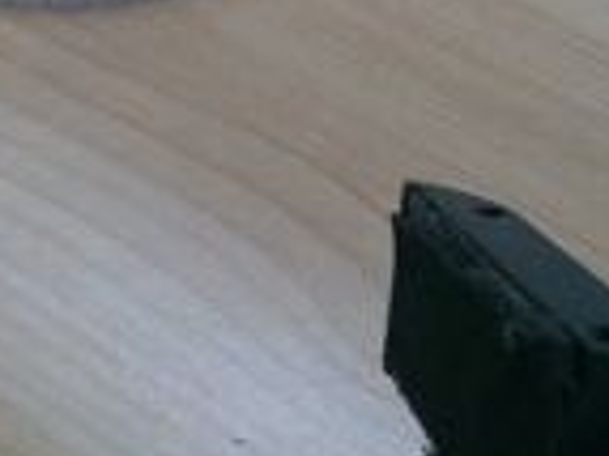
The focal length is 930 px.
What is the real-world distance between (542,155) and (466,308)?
0.155 metres

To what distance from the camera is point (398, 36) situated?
245 mm

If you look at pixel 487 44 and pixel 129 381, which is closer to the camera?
pixel 129 381

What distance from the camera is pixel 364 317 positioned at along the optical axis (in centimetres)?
20.9

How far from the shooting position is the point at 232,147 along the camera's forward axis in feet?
0.729

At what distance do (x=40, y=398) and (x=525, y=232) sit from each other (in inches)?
4.89

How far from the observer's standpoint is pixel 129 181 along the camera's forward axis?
21.3 cm

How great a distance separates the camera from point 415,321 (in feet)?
0.321

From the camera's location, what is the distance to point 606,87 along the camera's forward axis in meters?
0.248

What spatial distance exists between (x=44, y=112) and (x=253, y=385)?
0.082m

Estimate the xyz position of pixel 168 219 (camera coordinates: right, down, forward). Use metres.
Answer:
(-0.031, -0.002, 0.211)

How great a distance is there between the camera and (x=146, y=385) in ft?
0.632

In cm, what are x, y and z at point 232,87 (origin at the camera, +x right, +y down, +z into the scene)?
(-1.8, -3.5, 23.0)

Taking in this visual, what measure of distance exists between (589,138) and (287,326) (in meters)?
0.090

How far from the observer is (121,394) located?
191 millimetres

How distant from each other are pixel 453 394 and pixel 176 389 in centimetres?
11.2

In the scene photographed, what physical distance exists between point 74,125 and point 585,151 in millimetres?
122

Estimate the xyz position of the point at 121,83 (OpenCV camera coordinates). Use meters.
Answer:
(-0.045, -0.036, 0.225)

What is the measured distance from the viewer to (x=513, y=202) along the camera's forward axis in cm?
22.8
